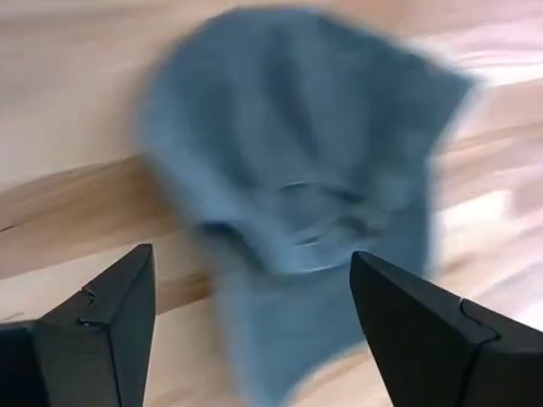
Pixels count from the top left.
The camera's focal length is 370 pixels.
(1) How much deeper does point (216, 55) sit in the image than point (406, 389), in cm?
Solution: Compared with point (406, 389), point (216, 55) is farther from the lens by 10.7 centimetres.
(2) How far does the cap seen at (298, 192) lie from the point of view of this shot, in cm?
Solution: The scene depth at the cap seen at (298, 192) is 22.5 centimetres.
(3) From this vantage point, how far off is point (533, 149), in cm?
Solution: From the viewpoint of this photo, point (533, 149) is 36.8 centimetres away.
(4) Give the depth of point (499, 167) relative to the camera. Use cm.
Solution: The estimated depth of point (499, 167) from the camera is 34.7 centimetres.
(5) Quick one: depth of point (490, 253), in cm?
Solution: The distance from the camera to point (490, 253) comes out to 35.8 centimetres.
